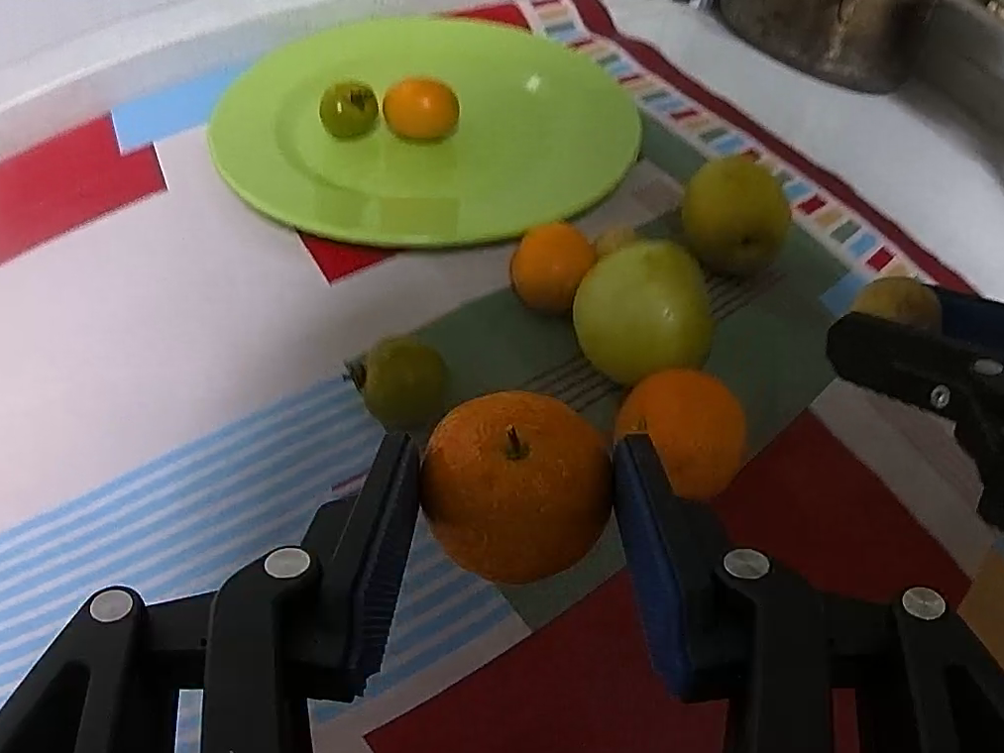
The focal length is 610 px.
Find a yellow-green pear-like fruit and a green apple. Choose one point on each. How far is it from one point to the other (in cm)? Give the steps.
Yellow-green pear-like fruit: pixel (735, 212), depth ~ 23.3 cm
Green apple: pixel (643, 307), depth ~ 18.4 cm
Gap in the image plane ~ 6.2 cm
Depth gap = 23.3 - 18.4 = 4.9 cm
Straight-line distance = sqrt(gap in the image plane**2 + depth gap**2) = sqrt(6.2**2 + 4.9**2) = 7.9 cm
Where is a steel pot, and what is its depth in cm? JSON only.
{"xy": [820, 18], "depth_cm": 40.3}
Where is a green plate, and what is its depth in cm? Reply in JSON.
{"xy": [523, 186], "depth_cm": 27.3}
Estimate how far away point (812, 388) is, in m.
0.219
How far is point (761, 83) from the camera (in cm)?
41.7
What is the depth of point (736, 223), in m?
0.234
